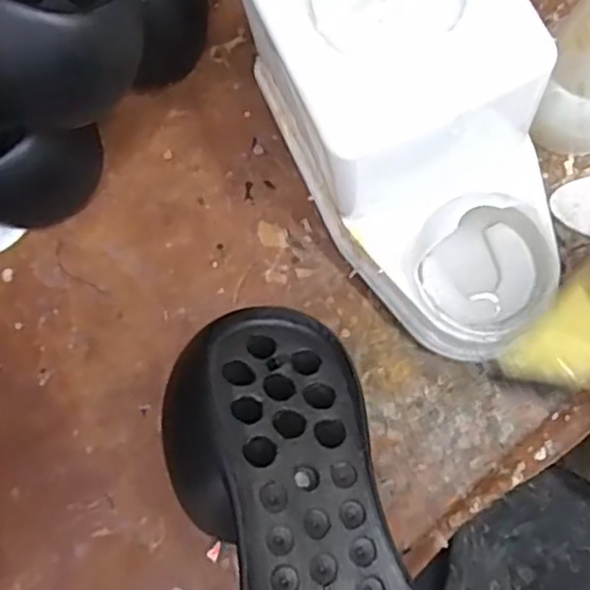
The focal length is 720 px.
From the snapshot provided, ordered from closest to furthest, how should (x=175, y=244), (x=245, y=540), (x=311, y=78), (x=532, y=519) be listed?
(x=245, y=540)
(x=311, y=78)
(x=175, y=244)
(x=532, y=519)

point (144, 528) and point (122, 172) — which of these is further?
point (122, 172)

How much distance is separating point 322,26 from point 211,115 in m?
0.136

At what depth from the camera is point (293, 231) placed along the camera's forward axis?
1.264 feet

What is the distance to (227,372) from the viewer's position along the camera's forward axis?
0.289m

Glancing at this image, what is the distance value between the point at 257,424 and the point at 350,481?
4.2 cm

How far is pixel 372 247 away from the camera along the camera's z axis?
1.119 feet

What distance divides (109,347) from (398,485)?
16.3 cm

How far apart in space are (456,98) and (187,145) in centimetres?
17.7

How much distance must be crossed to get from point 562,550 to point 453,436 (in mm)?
218

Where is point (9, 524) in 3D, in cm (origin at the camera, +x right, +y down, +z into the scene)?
(-13.8, 11.2, 37.1)

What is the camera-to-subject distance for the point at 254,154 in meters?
0.396

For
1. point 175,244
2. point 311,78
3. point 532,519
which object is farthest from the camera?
point 532,519

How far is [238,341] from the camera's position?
0.978 feet

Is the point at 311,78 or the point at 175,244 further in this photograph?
the point at 175,244

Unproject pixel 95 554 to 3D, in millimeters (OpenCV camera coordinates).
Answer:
(-95, 125, 363)

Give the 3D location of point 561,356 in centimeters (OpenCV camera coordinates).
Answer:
(11.3, 2.6, 29.4)

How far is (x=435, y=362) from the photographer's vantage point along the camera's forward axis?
362 millimetres

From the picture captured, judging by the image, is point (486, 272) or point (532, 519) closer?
point (486, 272)

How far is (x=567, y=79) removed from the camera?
335 millimetres

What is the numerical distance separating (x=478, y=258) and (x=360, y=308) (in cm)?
6.6

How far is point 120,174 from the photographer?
15.90 inches

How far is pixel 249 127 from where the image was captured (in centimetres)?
39.9
